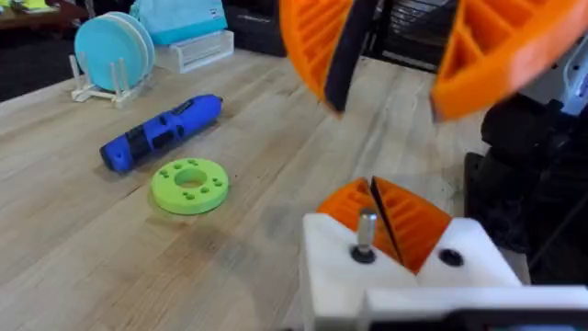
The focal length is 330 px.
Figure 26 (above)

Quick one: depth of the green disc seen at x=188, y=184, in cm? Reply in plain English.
The green disc seen at x=188, y=184 sits about 41.4 centimeters away.
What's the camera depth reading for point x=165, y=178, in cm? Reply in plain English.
Approximately 39.6 centimeters.
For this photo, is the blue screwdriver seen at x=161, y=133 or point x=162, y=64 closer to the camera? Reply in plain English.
The closer one is the blue screwdriver seen at x=161, y=133.
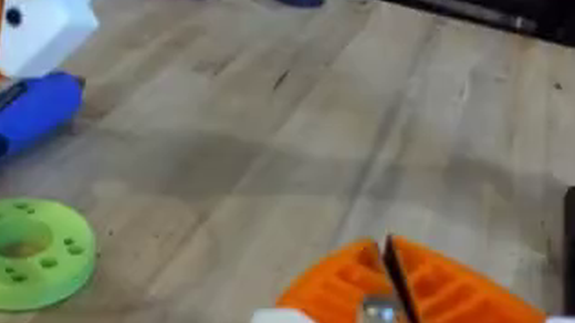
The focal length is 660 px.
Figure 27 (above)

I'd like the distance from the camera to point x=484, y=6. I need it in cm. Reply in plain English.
Depth: 173.6 centimeters.
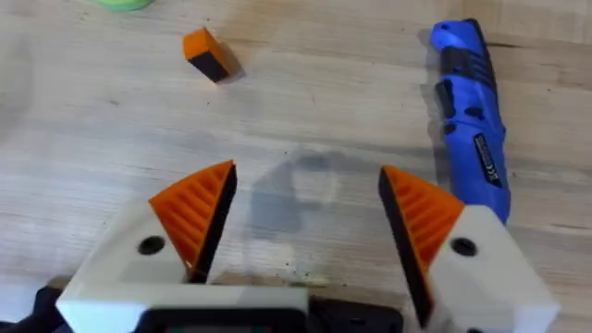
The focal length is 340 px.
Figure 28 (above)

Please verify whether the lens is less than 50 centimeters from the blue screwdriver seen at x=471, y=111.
yes
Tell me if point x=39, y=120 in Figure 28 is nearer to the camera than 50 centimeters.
yes
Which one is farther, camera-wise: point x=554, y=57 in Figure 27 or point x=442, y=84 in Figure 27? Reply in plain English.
Point x=554, y=57 in Figure 27, it's more distant.
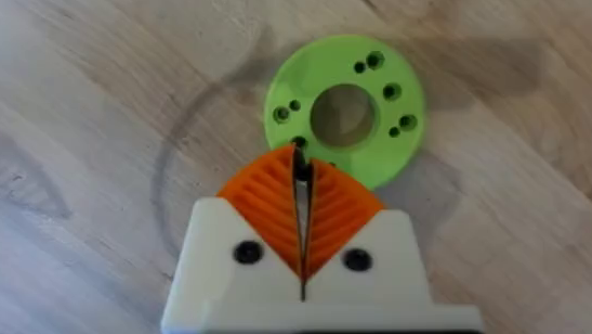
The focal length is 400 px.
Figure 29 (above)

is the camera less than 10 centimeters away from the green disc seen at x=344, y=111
no
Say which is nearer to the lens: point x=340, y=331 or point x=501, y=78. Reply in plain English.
Going with point x=340, y=331.
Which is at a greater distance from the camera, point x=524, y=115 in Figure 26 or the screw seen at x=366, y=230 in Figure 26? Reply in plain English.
Point x=524, y=115 in Figure 26 is the more distant one.
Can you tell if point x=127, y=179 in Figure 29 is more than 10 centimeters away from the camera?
yes
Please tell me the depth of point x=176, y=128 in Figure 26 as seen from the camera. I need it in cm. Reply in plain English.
Roughly 46.7 centimeters.
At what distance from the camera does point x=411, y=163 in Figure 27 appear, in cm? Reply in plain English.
Point x=411, y=163 in Figure 27 sits about 58.6 centimeters away.
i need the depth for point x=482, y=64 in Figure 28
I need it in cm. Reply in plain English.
It's about 30.6 centimeters away.
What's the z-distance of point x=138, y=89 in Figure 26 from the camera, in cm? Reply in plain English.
Looks like 59.1 centimeters.
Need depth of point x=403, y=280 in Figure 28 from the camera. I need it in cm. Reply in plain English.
About 34.5 centimeters from the camera.
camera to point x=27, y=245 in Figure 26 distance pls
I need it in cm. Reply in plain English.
Looks like 32.5 centimeters.
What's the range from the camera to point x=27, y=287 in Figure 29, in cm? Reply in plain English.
I'd say 26.4 centimeters.
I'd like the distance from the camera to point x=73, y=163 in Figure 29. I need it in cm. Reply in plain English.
Somewhere near 24.5 centimeters.
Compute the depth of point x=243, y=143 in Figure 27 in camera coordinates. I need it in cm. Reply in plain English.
56.6 centimeters, roughly.
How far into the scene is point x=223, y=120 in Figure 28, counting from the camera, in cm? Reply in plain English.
Around 34.5 centimeters.
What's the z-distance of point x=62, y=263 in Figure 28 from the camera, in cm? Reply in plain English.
34.9 centimeters or so.
